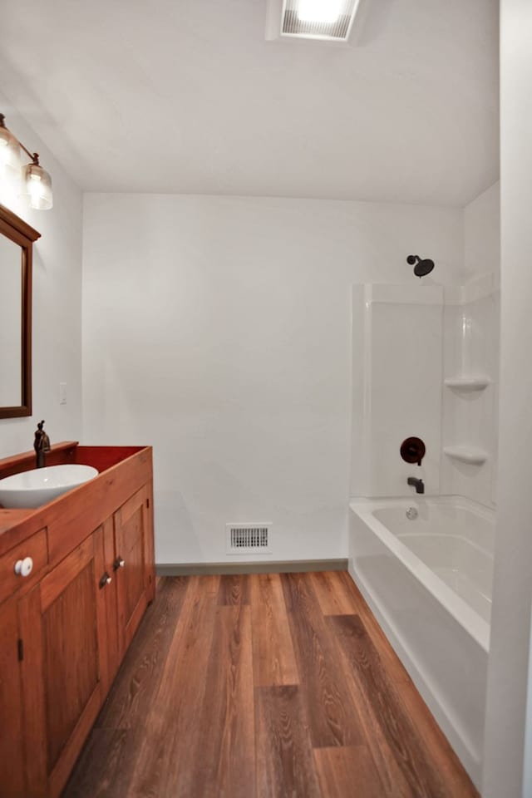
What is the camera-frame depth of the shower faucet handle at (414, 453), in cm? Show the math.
Edge pixels: (412, 436), (412, 465)
Physical size across the line of sight ≈ 20.0 cm
Apparent size = 465 - 436 = 29 px
Focal length ≈ 390 px
Distance from the camera = focal length * physical size / apparent size = 390 * 20.0 / 29 = 269.0 cm
